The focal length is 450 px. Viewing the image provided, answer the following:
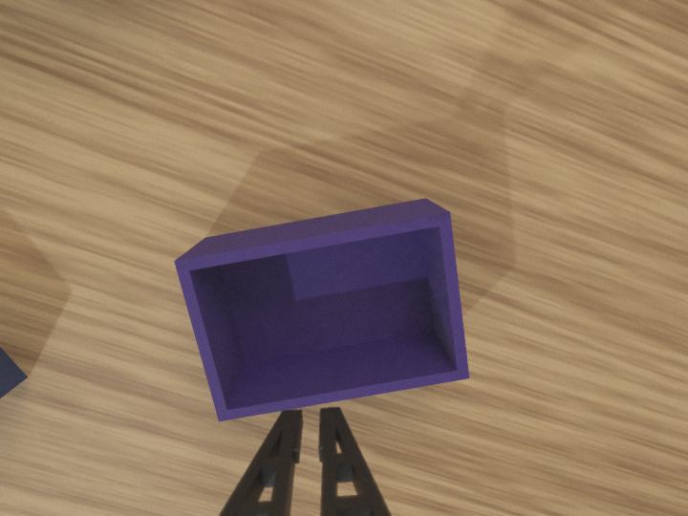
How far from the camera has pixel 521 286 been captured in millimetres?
208

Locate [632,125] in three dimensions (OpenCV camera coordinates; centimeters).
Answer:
(12.2, -5.6, 19.2)

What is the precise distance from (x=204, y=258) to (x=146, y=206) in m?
0.06

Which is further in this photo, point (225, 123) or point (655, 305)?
point (655, 305)

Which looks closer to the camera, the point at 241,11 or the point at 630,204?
the point at 241,11

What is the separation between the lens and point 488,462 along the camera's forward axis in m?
0.23

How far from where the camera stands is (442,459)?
0.23 meters

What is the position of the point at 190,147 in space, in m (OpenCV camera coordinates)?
(-0.064, -0.046, 0.189)

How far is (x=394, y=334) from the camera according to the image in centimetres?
20.9

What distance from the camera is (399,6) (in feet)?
0.58

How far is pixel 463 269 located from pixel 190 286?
118 mm

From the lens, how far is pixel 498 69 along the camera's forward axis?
0.18m

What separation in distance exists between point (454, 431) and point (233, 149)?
17.1cm

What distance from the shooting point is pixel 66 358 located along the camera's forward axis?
0.692 feet

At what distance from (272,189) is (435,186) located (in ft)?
0.23

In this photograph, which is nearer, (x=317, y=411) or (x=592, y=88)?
(x=592, y=88)

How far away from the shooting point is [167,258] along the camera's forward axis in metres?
0.20
